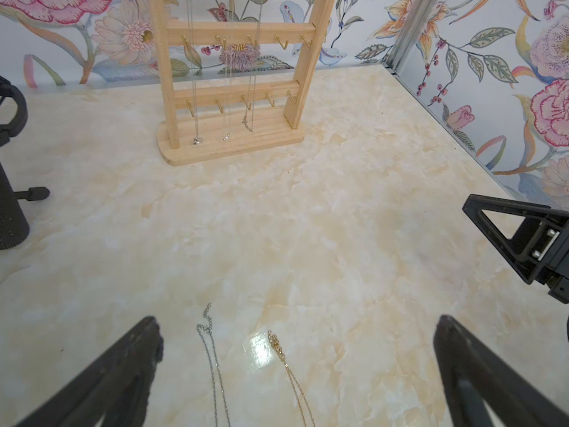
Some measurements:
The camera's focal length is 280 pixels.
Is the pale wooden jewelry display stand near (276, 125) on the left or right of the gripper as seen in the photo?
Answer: left
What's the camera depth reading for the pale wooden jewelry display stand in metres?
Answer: 0.514m
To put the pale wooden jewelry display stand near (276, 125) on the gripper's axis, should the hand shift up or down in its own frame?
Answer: down
